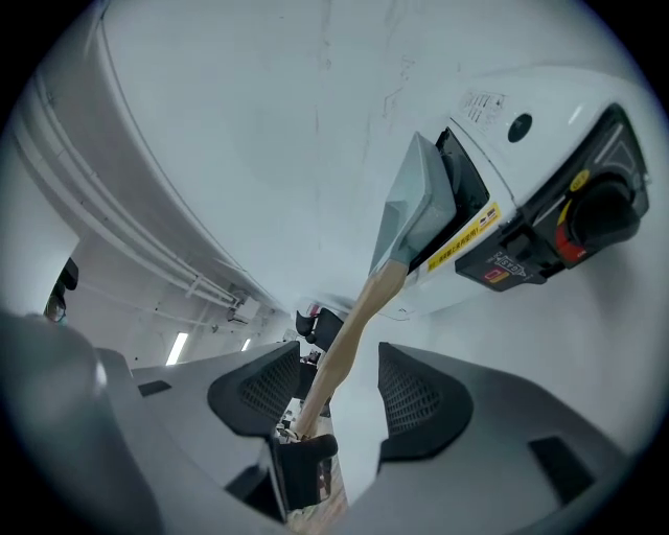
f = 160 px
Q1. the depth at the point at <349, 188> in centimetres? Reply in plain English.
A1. Close to 35.1 cm.

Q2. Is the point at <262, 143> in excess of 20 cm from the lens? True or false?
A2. true

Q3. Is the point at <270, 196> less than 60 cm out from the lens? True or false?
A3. true

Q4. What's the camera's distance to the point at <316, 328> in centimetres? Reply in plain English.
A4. Looks like 130.5 cm.

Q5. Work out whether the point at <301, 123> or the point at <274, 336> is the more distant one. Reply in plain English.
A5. That's the point at <274, 336>.

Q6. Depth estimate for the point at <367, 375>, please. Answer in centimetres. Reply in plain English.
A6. 39.6 cm or so.

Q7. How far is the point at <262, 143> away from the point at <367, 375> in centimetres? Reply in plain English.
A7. Roughly 66.6 cm in a straight line.

